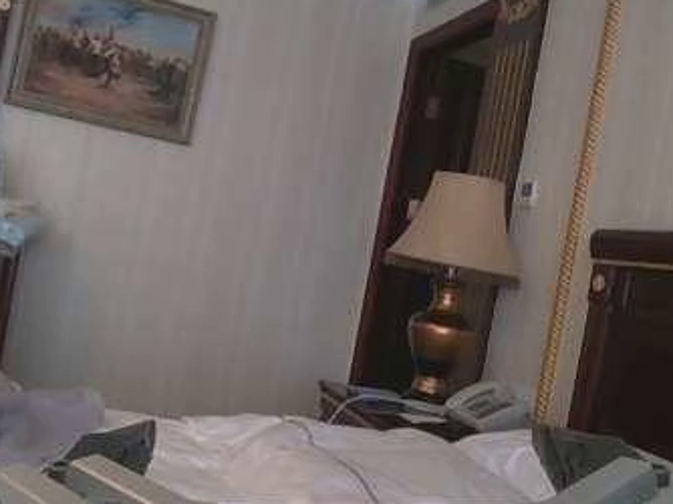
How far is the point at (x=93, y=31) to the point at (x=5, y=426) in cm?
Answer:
247
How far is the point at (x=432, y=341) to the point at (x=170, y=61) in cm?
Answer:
174
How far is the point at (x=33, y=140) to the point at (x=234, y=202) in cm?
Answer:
87
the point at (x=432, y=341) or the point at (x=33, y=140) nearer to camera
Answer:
point at (x=432, y=341)
